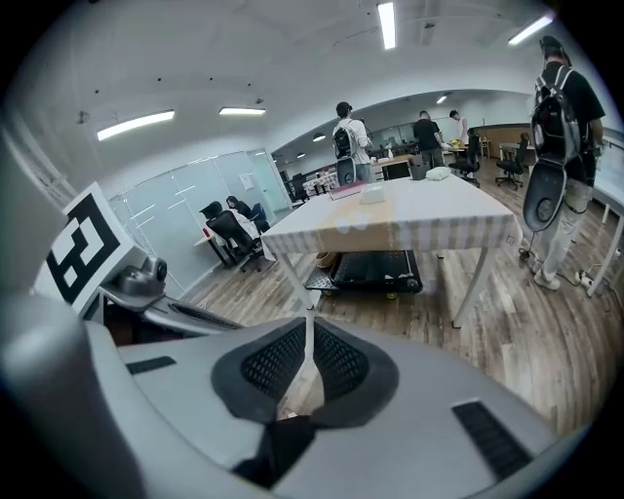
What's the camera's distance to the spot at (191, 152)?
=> 250 cm
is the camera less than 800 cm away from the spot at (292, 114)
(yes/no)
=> yes
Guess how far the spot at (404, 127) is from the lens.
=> 349 cm
